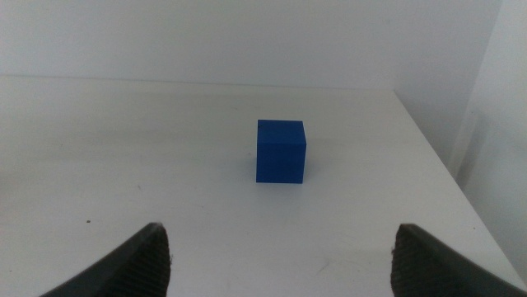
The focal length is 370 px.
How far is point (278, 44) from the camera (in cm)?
60.9
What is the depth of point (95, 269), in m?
0.086
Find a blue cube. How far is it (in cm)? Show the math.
Pixel: (281, 152)
Opposite edges: (280, 182), (282, 120)
Apparent size = √((282 - 280)² + (182 - 120)²) = 62 px
Actual size ≈ 6.8 cm
Depth = focal length · actual size / apparent size = 370 · 6.8 / 62 = 40.6 cm
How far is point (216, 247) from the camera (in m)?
0.321
